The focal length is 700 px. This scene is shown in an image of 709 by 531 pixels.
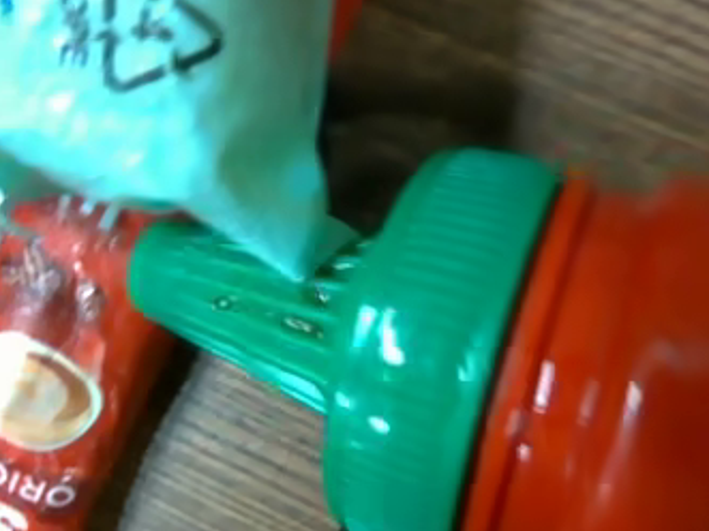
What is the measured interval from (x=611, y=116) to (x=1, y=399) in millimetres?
88

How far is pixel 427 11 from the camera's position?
0.085 metres

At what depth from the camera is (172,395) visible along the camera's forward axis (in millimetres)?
105

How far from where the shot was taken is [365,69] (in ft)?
0.291

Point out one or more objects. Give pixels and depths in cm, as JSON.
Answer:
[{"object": "pale green packet", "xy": [54, 50], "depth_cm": 5.7}]

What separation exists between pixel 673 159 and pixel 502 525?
4.8cm

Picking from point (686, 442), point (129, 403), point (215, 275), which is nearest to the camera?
point (686, 442)

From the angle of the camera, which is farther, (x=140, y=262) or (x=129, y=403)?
(x=129, y=403)

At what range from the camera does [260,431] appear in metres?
0.102

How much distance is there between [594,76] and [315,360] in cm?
4.7

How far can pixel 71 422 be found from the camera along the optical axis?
97 mm

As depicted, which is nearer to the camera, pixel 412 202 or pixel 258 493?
pixel 412 202

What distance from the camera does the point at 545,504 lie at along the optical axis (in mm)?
58

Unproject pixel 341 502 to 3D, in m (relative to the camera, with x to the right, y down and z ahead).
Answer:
(-0.001, 0.023, 0.067)

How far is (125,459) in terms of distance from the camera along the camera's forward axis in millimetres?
110

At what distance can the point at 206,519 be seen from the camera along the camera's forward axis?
0.353 ft

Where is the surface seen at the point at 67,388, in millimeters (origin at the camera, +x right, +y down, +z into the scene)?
(-38, 17, 95)

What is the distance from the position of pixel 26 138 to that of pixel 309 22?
1.02 inches
